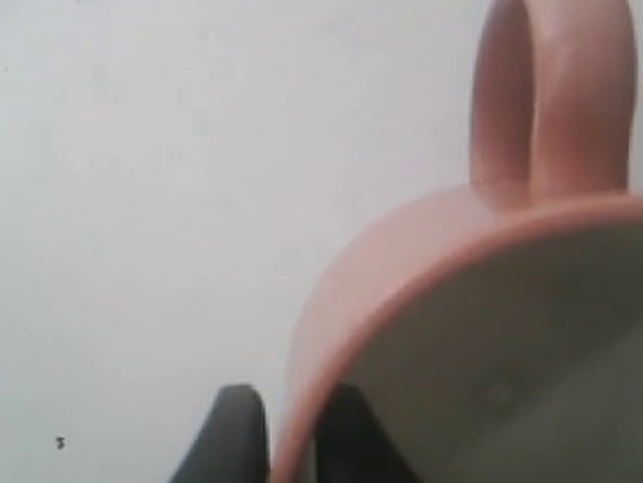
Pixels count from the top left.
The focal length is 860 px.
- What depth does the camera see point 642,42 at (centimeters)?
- 19.8 centimeters
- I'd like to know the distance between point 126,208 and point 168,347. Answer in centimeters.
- 3.6 centimeters
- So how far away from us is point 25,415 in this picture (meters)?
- 0.211 meters
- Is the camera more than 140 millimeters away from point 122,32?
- yes
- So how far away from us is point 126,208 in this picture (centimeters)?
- 20.6 centimeters
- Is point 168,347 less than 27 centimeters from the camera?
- yes
